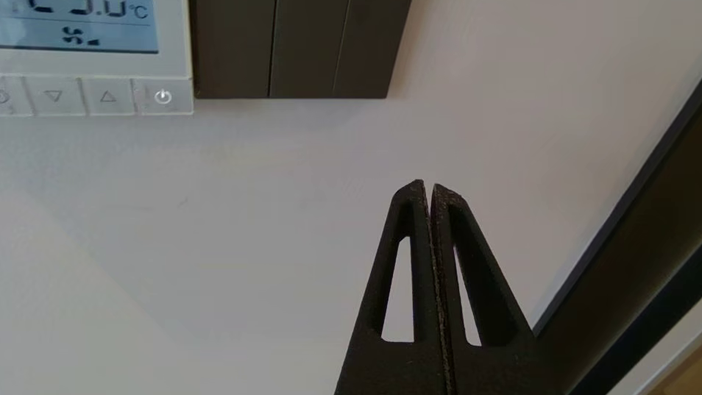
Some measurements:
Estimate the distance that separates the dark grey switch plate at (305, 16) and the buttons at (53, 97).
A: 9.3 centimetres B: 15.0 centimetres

A

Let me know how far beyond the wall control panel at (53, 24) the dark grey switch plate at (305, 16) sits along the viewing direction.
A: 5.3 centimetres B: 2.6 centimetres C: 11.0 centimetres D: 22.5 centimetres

B

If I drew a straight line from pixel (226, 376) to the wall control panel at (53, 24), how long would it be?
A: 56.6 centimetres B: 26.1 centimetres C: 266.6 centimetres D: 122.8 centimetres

B

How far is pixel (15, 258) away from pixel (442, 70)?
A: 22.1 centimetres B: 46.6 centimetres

A

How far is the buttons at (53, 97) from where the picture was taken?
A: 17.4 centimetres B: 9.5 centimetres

A

